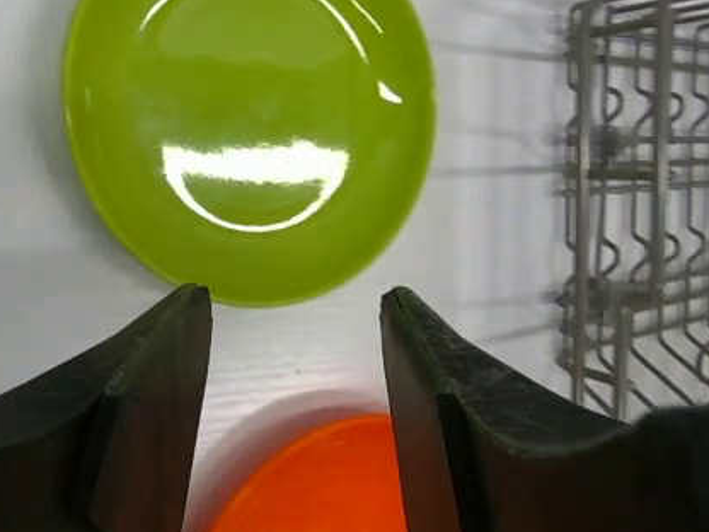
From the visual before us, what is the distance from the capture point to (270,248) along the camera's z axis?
257 millimetres

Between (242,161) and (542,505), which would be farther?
(242,161)

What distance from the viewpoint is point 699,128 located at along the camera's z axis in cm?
41.4

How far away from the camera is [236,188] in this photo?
248 mm

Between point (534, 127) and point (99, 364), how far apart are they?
0.28 m

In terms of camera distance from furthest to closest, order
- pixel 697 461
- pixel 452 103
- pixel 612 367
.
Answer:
pixel 612 367, pixel 452 103, pixel 697 461

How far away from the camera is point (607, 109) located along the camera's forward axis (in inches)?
14.20

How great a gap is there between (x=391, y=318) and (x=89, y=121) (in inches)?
5.19

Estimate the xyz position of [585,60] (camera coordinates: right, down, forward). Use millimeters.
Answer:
(118, -106, 341)

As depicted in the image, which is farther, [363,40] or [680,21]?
[680,21]

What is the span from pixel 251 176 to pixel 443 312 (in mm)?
119

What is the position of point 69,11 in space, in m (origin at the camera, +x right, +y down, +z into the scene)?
(-0.094, -0.084, 0.209)

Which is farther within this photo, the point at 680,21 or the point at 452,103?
the point at 680,21

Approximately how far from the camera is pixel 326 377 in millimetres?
286

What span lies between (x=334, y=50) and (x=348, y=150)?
4.1cm

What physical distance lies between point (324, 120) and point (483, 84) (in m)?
0.09

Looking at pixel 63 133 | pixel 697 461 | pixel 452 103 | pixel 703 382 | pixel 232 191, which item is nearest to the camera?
pixel 697 461

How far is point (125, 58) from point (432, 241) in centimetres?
15.7

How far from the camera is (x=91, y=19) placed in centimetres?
20.3

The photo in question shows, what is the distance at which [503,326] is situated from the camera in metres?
0.34

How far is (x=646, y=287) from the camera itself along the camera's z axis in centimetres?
39.3

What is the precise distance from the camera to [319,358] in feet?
0.93

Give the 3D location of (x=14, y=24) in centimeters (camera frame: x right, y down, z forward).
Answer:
(-10.8, -7.6, 20.1)
